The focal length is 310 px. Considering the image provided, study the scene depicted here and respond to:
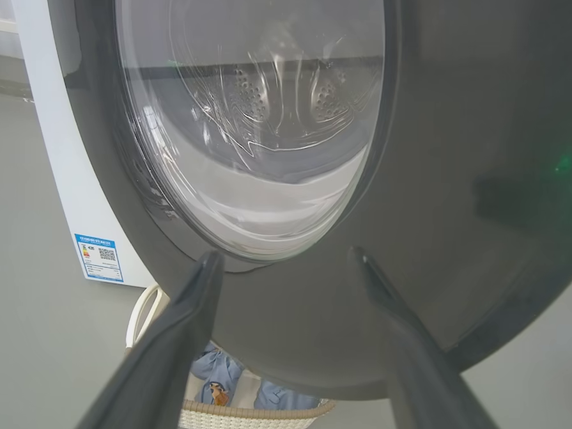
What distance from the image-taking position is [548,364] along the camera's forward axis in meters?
0.64

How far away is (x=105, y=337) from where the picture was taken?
52.8 centimetres

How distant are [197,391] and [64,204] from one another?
0.34 metres

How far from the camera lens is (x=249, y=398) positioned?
18.99 inches

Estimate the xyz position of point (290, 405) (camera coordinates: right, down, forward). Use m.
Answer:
(0.006, 0.259, 0.436)

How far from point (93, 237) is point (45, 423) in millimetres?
261

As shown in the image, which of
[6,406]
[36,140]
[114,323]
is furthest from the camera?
[36,140]

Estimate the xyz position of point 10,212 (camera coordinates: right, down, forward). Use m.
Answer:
(-0.614, -0.004, 0.698)

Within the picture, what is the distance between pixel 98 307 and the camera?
1.862ft

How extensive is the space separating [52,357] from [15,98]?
107.7 cm

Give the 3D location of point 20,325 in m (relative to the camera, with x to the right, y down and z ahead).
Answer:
(-0.433, 0.182, 0.516)

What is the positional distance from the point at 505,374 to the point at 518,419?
3.33 inches

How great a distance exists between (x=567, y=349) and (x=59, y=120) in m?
1.05

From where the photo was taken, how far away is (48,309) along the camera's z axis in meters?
0.55

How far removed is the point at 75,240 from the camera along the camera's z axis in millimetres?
526

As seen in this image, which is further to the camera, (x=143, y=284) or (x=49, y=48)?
(x=143, y=284)

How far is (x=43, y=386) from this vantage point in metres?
0.46

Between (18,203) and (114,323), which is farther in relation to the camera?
(18,203)

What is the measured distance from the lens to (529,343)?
676 mm

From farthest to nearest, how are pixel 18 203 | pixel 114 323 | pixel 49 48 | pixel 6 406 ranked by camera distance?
pixel 18 203
pixel 114 323
pixel 6 406
pixel 49 48

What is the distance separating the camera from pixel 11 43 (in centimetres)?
112.0

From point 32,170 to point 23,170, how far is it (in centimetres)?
2.0
